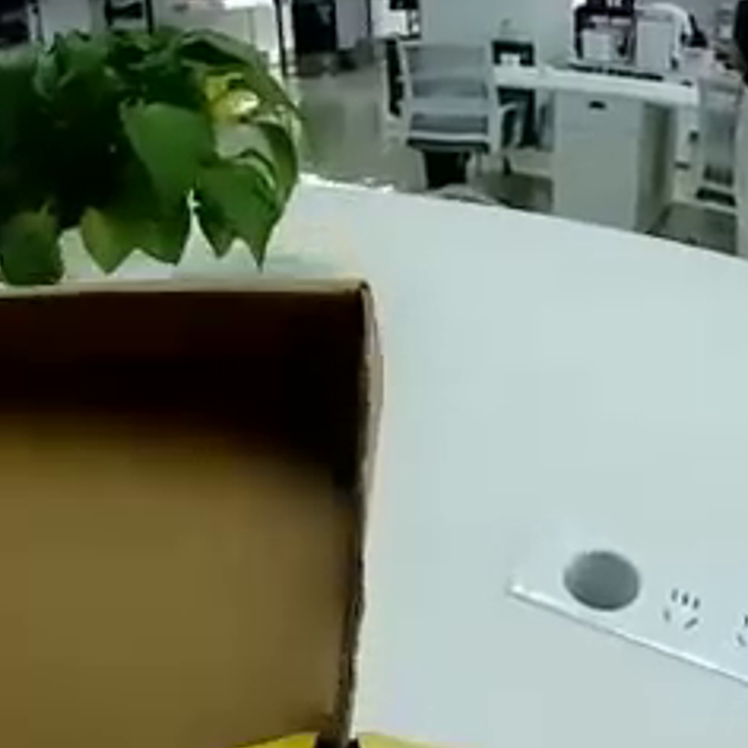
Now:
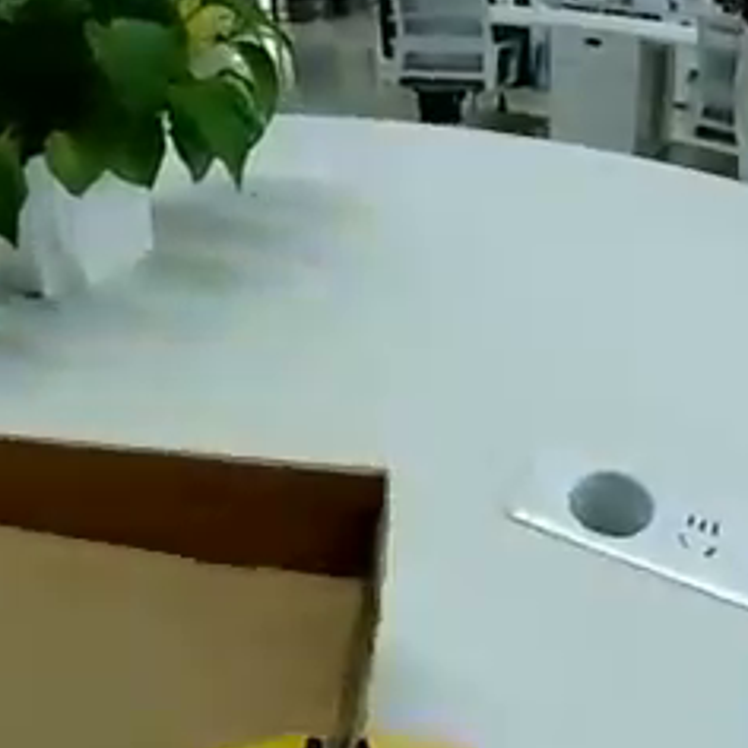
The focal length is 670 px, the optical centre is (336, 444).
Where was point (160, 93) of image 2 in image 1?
[187, 174]
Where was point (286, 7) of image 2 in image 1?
[295, 62]
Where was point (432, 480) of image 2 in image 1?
[432, 554]
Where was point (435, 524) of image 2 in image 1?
[442, 597]
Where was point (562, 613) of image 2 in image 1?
[555, 678]
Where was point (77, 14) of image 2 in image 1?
[112, 94]
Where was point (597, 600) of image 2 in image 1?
[586, 667]
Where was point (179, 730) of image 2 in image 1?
out of view
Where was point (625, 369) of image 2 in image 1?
[619, 450]
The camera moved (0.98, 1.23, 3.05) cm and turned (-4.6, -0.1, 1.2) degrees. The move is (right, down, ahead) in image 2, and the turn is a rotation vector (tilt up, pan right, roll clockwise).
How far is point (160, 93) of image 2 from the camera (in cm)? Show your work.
In image 1: (187, 174)
Lens distortion: too large to triangulate
Depth: about 39.0 cm
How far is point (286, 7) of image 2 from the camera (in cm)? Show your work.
In image 1: (295, 62)
Lens distortion: too large to triangulate
Depth: about 478.5 cm
